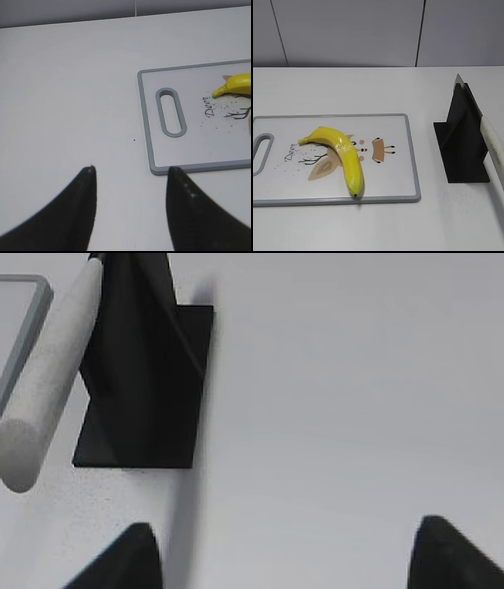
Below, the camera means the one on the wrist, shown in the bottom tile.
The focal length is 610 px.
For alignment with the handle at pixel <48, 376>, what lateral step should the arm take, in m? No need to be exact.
Left 0.10 m.

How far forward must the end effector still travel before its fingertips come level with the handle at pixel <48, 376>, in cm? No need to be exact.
15 cm.

